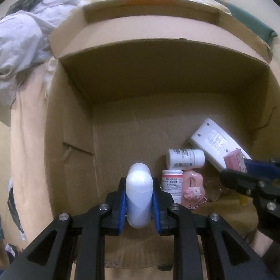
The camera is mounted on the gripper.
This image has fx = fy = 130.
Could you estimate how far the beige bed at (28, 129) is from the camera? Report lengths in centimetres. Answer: 19.9 cm.
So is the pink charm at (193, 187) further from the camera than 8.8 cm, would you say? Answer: Yes.
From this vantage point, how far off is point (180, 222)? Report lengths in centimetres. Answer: 6.1 cm.
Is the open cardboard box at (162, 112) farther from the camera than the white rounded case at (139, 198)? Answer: Yes.
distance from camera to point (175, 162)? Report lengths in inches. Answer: 5.9 in.
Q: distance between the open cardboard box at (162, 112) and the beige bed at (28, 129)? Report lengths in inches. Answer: 10.2 in.
